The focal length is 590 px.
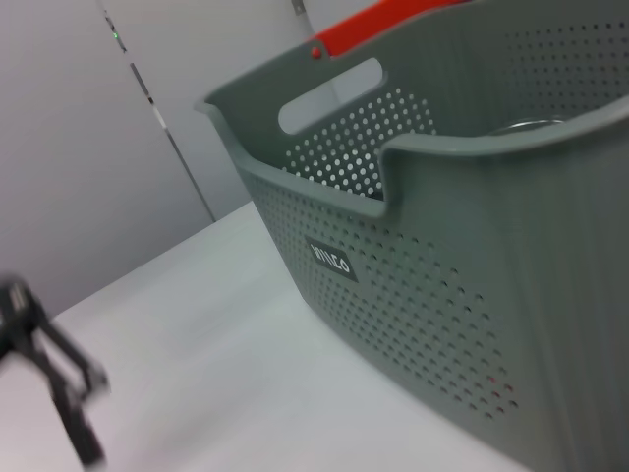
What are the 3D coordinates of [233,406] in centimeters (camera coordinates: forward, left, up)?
(43.9, 6.4, -12.3)

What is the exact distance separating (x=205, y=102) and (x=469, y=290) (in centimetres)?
27.6

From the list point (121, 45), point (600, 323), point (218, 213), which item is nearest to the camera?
point (600, 323)

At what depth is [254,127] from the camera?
483 millimetres

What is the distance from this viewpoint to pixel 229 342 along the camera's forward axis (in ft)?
1.682

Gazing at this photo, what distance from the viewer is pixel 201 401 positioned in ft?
1.505

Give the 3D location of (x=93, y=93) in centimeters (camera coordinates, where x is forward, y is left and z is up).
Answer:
(75.3, 28.4, 18.2)

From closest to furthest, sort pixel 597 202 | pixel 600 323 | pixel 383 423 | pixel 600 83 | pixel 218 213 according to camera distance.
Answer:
pixel 597 202 → pixel 600 323 → pixel 383 423 → pixel 600 83 → pixel 218 213

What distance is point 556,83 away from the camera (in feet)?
1.550

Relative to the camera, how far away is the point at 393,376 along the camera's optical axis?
382mm

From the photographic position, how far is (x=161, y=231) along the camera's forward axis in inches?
33.22

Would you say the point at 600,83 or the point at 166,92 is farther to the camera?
the point at 166,92

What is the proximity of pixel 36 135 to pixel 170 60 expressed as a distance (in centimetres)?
19.0

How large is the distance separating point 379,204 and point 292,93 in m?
0.259

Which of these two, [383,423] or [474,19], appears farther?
[474,19]

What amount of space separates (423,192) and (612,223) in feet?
0.217

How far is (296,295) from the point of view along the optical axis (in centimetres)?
53.3

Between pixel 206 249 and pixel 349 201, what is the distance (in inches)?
17.51

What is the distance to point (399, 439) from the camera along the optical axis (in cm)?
35.6

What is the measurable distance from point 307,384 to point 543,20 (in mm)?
321

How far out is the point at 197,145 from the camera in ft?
2.694

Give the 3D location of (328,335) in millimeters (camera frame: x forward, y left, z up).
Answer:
(466, -7, -76)
